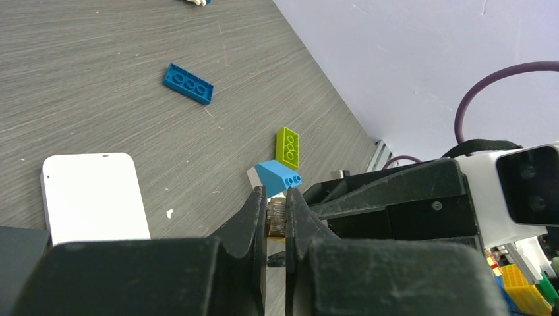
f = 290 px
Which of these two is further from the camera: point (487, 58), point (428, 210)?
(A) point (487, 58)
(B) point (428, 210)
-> A
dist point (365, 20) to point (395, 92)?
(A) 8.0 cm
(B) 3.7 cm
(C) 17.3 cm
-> C
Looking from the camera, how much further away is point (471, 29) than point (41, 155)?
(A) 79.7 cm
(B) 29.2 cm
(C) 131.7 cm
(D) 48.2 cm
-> B
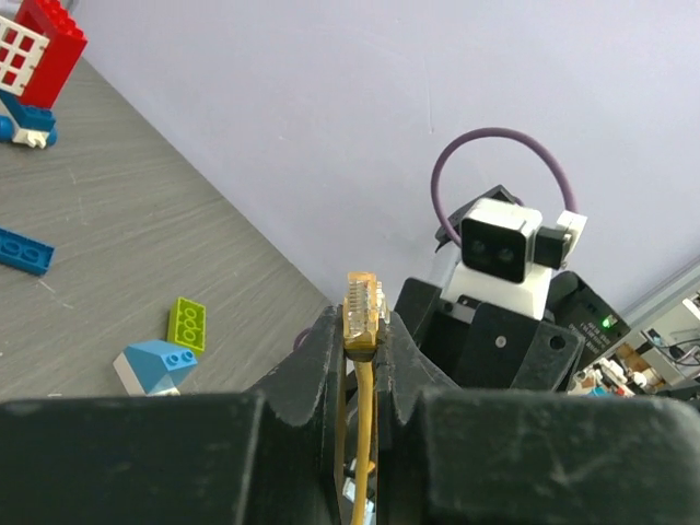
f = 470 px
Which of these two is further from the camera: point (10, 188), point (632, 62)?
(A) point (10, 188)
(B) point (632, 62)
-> B
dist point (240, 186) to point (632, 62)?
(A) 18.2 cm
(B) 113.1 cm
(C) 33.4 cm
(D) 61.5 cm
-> D
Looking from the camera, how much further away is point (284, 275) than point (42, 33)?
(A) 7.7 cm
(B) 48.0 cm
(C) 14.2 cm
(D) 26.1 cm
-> D
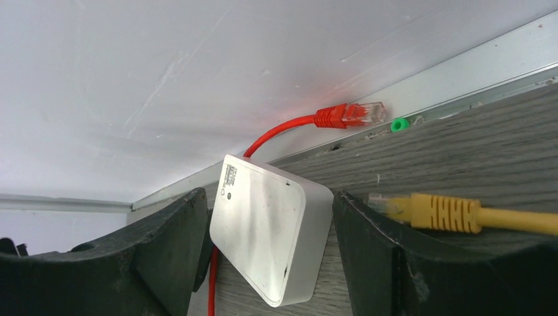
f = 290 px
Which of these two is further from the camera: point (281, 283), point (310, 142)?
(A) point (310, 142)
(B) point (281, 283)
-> A
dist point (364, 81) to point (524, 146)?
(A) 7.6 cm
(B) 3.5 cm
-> A
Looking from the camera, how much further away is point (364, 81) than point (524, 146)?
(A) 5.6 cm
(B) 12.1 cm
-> A
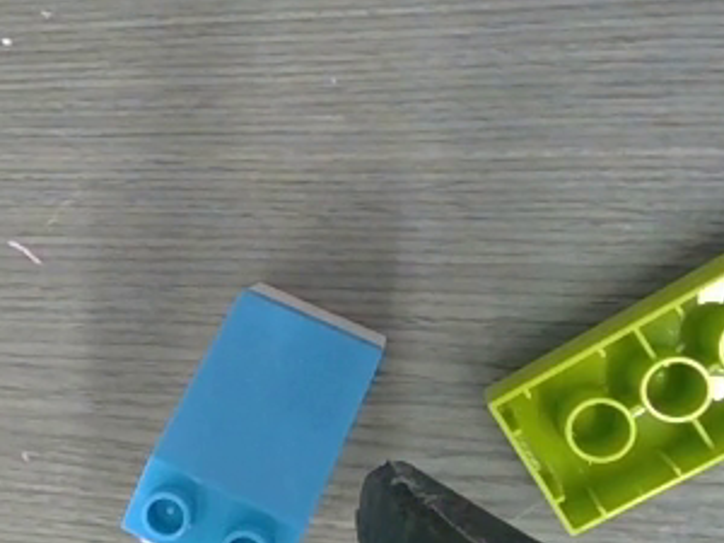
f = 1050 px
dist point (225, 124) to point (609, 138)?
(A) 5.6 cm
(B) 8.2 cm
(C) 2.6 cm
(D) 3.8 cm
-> B
